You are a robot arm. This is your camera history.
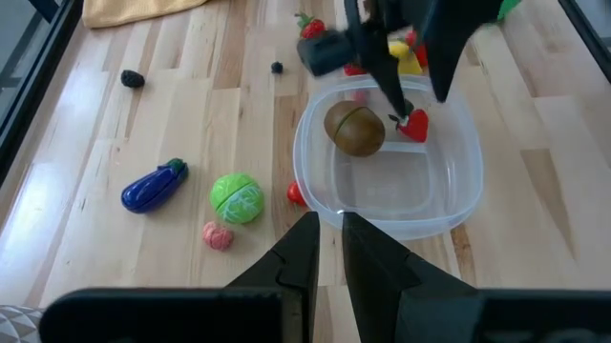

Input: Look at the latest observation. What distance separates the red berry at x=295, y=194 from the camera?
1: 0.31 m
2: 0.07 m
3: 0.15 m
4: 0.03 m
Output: 1
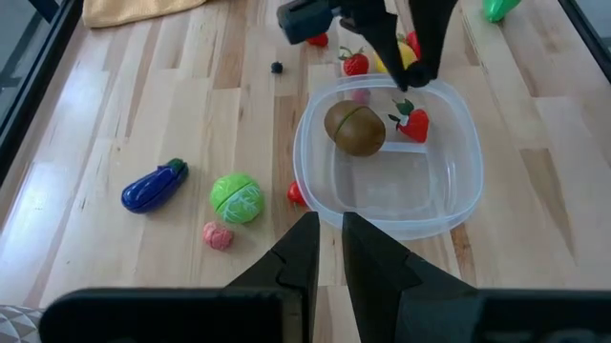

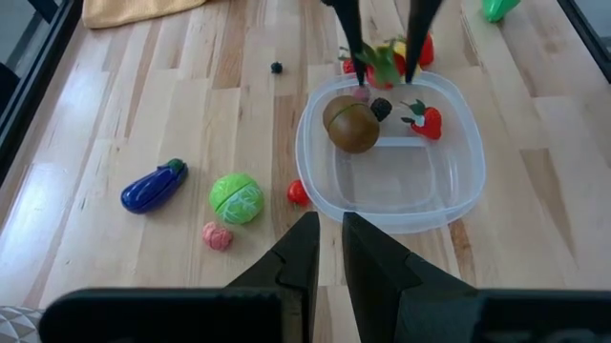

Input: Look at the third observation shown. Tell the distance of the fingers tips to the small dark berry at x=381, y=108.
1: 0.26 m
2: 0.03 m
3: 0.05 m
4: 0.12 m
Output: 1
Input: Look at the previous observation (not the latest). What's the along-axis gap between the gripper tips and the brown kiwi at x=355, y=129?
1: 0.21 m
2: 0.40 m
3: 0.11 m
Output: 1
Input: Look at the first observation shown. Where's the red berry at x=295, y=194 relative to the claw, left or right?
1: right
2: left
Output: 2
